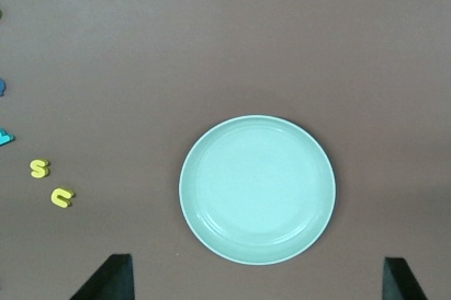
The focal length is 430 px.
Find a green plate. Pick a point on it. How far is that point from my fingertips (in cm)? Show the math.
Where the fingertips would meet: at (262, 266), depth ≈ 16.4 cm
Green plate: at (257, 189), depth ≈ 56.0 cm
Forward = object depth − fingertip depth = 56.0 − 16.4 = 39.6 cm
Right of the fingertips ≈ -3.3 cm
Down from the fingertips ≈ 4.3 cm
Straight-line distance = √(forward² + right² + down²) = √(39.6² + (-3.3)² + 4.3²) = 40.0 cm
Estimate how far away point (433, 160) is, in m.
0.556
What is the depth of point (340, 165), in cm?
55.9
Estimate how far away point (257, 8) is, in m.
0.533
